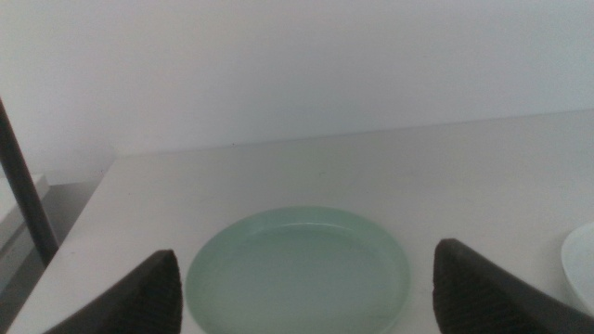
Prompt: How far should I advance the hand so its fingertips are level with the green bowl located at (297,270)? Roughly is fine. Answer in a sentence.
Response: The remaining forward travel before the fingers are even with the green bowl located at (297,270) is 22 cm.

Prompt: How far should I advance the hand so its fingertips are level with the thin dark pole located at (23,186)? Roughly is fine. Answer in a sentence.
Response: The remaining forward travel before the fingers are even with the thin dark pole located at (23,186) is 27 cm.

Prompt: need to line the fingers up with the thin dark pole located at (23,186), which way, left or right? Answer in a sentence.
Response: The thin dark pole located at (23,186) lies to the gripper's left.

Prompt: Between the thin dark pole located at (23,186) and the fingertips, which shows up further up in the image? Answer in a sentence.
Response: In the image, the thin dark pole located at (23,186) appears further up.

